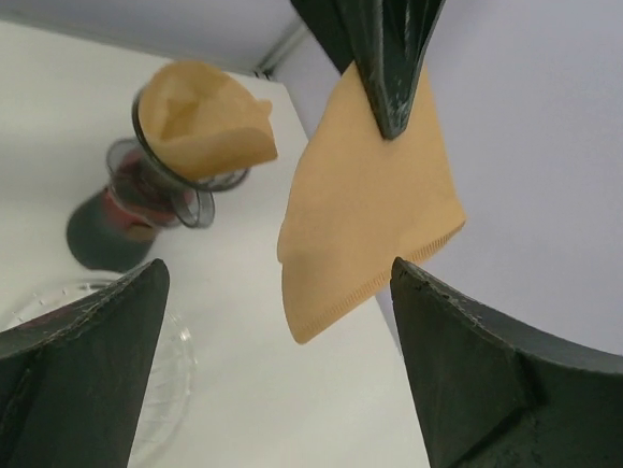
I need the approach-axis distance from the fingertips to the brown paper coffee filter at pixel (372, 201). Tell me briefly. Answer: 5.0 centimetres forward.
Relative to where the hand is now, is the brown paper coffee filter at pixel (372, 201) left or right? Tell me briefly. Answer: Right, no doubt.
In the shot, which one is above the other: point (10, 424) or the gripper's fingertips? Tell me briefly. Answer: The gripper's fingertips appear above point (10, 424) in the shot.
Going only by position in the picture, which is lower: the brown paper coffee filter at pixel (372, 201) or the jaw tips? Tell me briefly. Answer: In the picture, the jaw tips appear lower than the brown paper coffee filter at pixel (372, 201).
